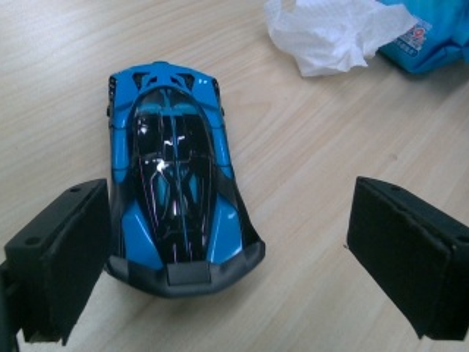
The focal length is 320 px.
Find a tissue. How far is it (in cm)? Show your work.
Position in the image: (329, 34)
Edges: (271, 38), (394, 38)
Apparent size = 394 − 271 = 123 px
Actual size ≈ 9.2 cm
Distance = focal length × actual size ÷ apparent size = 320 × 9.2 ÷ 123 = 23.9 cm
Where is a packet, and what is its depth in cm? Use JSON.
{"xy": [444, 28], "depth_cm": 23.9}
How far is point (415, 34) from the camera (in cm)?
25.0
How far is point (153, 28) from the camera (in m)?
0.253
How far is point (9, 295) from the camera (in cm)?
6.0
